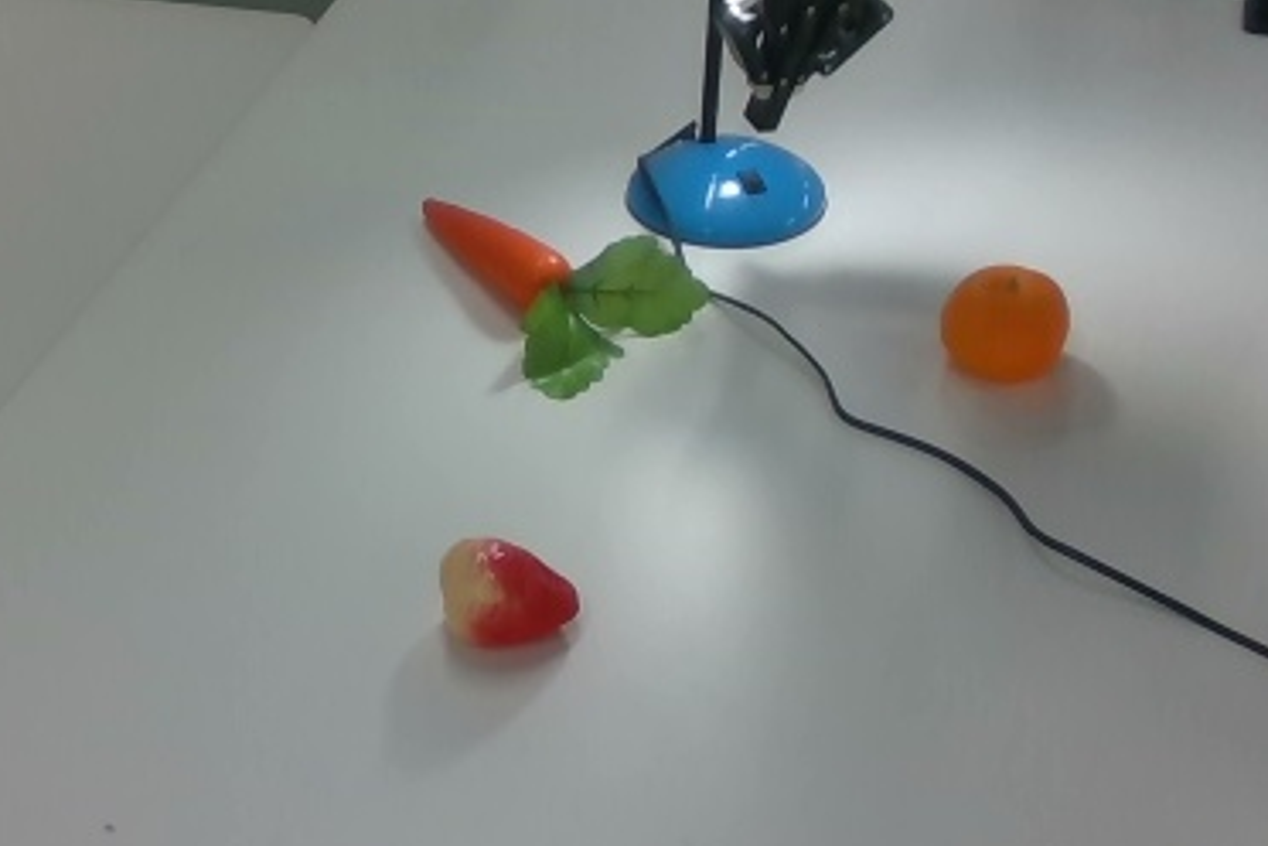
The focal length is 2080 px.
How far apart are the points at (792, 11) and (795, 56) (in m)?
0.033
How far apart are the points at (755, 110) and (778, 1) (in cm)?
9.2
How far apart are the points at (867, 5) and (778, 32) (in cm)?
7.0
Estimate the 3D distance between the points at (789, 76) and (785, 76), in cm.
0.3
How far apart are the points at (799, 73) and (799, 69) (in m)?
0.003
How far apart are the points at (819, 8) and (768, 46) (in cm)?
4.2
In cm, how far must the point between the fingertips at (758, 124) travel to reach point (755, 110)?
2.2
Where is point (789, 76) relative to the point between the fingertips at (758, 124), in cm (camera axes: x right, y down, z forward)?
1.2, -2.3, -4.2
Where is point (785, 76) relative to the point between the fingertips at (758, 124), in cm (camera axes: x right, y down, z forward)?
1.0, -2.3, -4.4
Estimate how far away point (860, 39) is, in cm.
132.8
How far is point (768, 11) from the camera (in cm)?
127.7
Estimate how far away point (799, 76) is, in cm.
133.0
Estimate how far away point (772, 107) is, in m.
1.343
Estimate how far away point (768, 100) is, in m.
1.343
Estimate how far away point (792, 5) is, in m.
1.279
